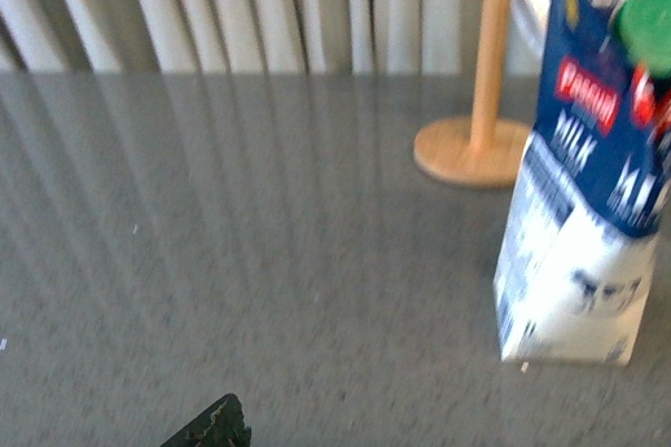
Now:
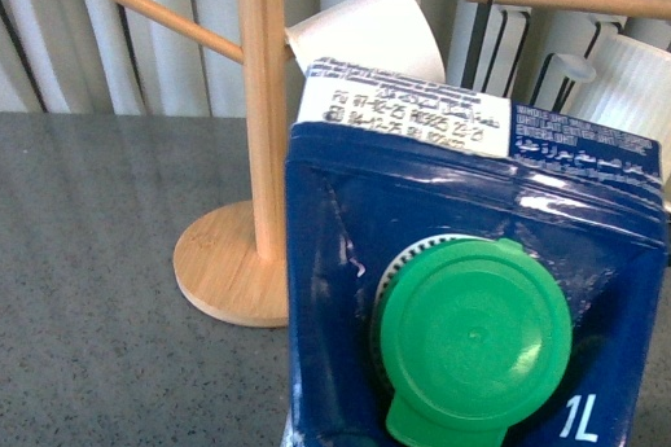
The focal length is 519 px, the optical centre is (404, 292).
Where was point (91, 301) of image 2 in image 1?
[363, 169]
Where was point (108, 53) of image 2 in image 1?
[357, 24]
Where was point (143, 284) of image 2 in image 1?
[393, 162]
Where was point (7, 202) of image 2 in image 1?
[299, 119]
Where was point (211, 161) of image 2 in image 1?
[425, 98]
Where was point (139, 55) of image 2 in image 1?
[377, 24]
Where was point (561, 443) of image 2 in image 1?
on the gripper
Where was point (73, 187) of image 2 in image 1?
[336, 112]
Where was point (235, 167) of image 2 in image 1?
[443, 102]
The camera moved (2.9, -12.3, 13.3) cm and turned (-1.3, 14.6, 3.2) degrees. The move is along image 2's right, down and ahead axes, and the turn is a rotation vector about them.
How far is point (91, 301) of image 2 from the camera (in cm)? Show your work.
Same point in image 1: (363, 169)
Lens distortion: small
With the camera's turn undone = (363, 169) rotated by (1.3, -14.6, -3.2) degrees = (216, 156)
Disparity in y = 156 - 301 = -145 px
Pixels from centre = 156 - 292 = -136 px
Depth = (focal length * move down - pixels from centre * move ahead) / disparity = (519 * (-12.3) - (-136) * 13.3) / (-145) = (-6383.7 - (-1808.8)) / (-145) = -4574.9 / (-145) = 31.6 cm
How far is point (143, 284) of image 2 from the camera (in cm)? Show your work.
Same point in image 1: (393, 162)
Lens distortion: small
With the camera's turn undone = (393, 162) rotated by (1.3, -14.6, -3.2) degrees = (248, 148)
Disparity in y = 148 - 284 = -136 px
Pixels from centre = 148 - 292 = -144 px
Depth = (focal length * move down - pixels from centre * move ahead) / disparity = (519 * (-12.3) - (-144) * 13.3) / (-136) = (-6383.7 - (-1915.2)) / (-136) = -4468.5 / (-136) = 32.9 cm
